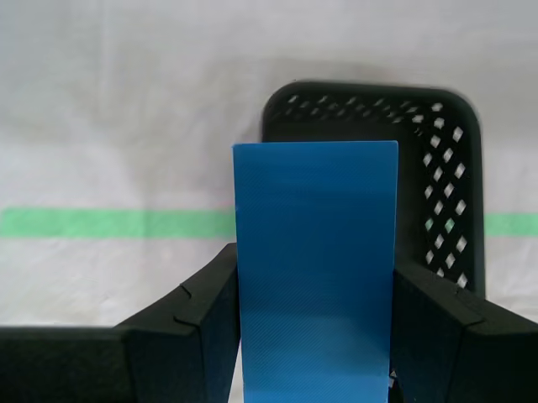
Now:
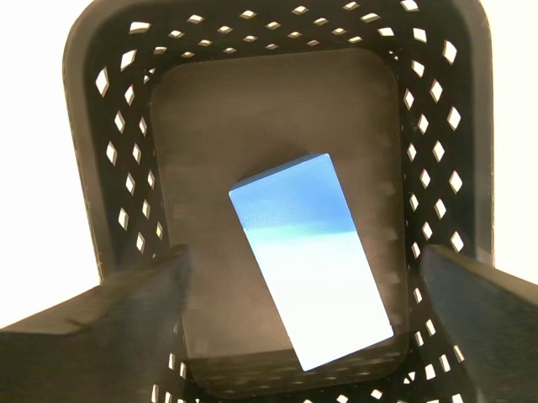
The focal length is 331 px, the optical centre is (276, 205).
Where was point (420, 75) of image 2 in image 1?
[437, 144]
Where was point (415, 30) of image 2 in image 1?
[437, 119]
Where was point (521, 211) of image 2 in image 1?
[494, 239]
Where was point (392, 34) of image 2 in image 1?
[419, 121]
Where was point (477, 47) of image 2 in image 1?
[474, 133]
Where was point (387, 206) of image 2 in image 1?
[410, 227]
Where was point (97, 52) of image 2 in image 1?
[273, 111]
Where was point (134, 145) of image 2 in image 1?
hidden
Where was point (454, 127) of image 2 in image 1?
[458, 177]
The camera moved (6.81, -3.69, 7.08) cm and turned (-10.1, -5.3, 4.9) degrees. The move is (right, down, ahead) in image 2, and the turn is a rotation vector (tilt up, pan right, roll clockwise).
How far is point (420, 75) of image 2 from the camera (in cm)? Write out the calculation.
Same point in image 1: (437, 144)
Lens distortion: small
Without the rotation = (437, 144) rotated by (10.1, 5.3, -4.9) degrees = (478, 59)
Parallax in x = 478 - 420 = 58 px
Pixels from centre = 478 - 276 = 202 px
Depth = (focal length × move right - pixels from centre × move ahead) / parallax = (331 × 6.81 - 202 × 7.08) / 58 = (2254.11 - 1430.16) / 58 = 823.95 / 58 = 14.2 cm
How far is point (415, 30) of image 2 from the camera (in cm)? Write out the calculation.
Same point in image 1: (437, 119)
Lens distortion: small
Without the rotation = (437, 119) rotated by (10.1, 5.3, -4.9) degrees = (478, 29)
Parallax in x = 478 - 415 = 63 px
Pixels from centre = 478 - 276 = 202 px
Depth = (focal length × move right - pixels from centre × move ahead) / parallax = (331 × 6.81 - 202 × 7.08) / 63 = (2254.11 - 1430.16) / 63 = 823.95 / 63 = 13.1 cm
